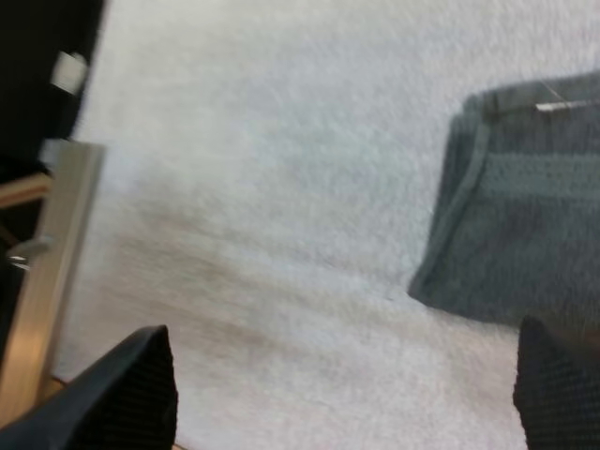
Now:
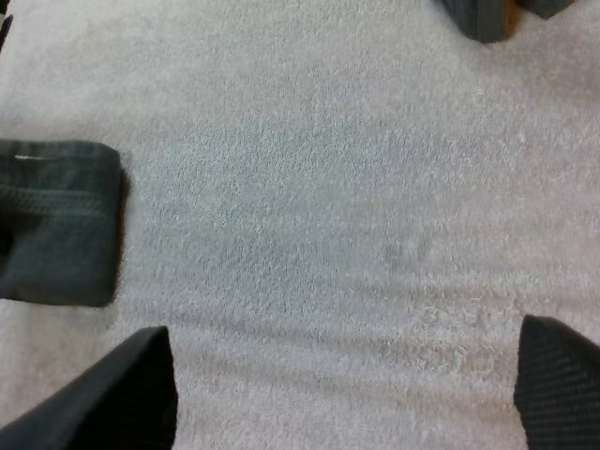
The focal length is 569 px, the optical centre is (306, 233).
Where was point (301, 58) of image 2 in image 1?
out of view
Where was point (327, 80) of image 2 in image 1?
out of view
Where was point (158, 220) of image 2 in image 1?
[304, 152]
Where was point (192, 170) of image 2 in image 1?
[342, 95]
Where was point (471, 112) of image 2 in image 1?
out of view
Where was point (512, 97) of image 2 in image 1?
out of view
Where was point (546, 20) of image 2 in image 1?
out of view
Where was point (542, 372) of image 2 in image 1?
on the gripper
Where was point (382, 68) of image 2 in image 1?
out of view
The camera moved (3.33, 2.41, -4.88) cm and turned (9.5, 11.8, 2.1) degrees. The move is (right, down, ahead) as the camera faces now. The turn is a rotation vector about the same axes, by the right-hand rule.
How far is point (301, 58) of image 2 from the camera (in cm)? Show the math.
Match in image 1: out of view, so can't triangulate
Depth by eye: about 49.9 cm
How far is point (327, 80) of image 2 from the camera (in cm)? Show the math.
Match in image 1: out of view, so can't triangulate
Depth by eye: about 47.7 cm
